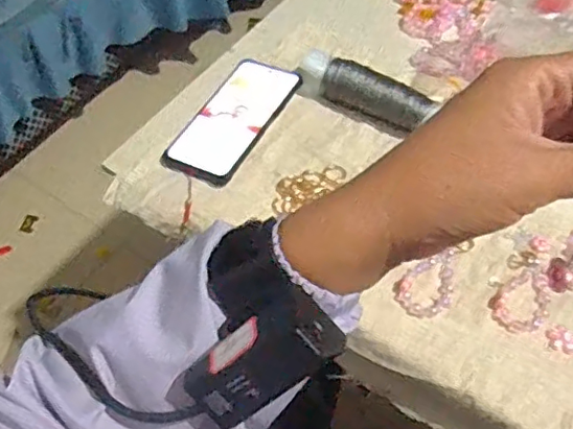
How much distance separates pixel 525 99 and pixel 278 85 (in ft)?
1.338

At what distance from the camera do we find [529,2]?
25.99 inches

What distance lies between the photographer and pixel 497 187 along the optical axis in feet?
0.793

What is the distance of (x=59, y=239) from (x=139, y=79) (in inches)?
17.67

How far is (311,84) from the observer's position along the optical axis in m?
0.634

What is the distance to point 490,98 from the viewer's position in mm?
254

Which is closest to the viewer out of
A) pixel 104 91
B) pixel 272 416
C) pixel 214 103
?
pixel 272 416

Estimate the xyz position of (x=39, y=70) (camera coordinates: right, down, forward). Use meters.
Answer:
(-0.441, -0.255, 1.067)

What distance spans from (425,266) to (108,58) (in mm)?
933

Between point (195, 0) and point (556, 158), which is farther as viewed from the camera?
point (195, 0)

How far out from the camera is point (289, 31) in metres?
0.697

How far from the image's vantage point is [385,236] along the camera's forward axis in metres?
0.255

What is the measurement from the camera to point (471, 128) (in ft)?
0.817

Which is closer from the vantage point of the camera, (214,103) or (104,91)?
(214,103)

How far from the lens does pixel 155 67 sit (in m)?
1.480

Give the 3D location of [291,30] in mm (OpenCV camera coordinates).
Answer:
(4, -206, 698)

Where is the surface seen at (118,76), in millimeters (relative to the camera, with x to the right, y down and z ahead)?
(-397, -323, 1422)

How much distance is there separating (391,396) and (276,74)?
34.7cm

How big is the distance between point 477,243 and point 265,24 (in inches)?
13.78

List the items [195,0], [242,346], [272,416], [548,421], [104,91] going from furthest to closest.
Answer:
[104,91], [195,0], [548,421], [272,416], [242,346]

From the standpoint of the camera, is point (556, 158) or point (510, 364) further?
point (510, 364)

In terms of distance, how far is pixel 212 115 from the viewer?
623 millimetres

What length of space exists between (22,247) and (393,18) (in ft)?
2.766
